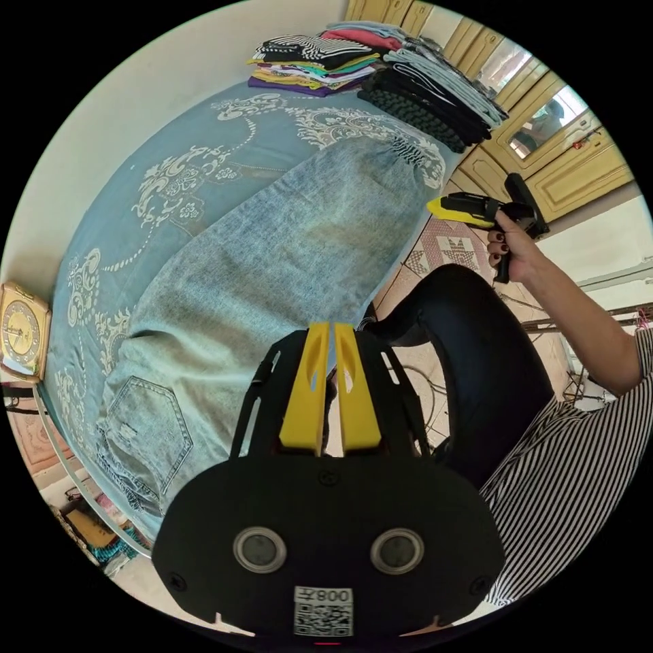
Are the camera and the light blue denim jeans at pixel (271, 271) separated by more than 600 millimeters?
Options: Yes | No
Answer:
No
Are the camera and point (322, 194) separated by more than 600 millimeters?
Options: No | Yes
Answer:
No
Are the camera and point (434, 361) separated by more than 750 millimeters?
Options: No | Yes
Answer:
Yes
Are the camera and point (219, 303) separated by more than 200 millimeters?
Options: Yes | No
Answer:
Yes
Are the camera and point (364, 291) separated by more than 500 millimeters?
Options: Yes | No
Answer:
No
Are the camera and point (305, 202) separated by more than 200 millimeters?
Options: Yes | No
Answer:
Yes
